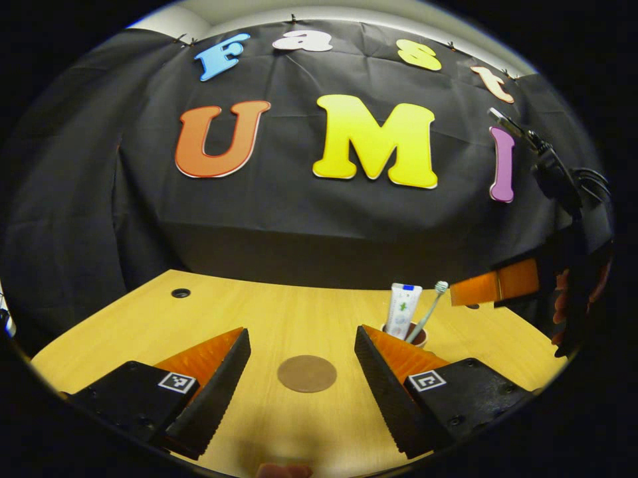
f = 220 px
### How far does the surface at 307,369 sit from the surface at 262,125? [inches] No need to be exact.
Roughly 26 in in a straight line.

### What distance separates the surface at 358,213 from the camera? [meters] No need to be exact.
Close to 0.52 m.

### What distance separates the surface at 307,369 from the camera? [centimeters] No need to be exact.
It's 24 cm away.

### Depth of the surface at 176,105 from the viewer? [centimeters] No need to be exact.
46 cm.

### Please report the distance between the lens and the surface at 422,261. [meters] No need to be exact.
0.53 m.

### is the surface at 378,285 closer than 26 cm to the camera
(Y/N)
N

